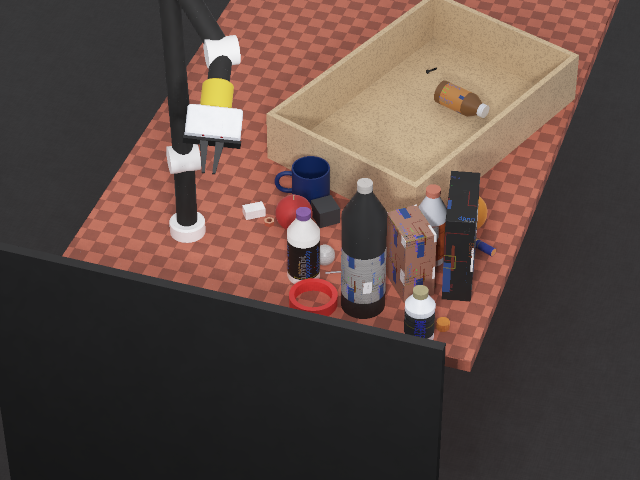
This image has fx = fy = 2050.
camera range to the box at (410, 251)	401 centimeters
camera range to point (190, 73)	469 centimeters
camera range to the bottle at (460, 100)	453 centimeters
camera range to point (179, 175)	413 centimeters
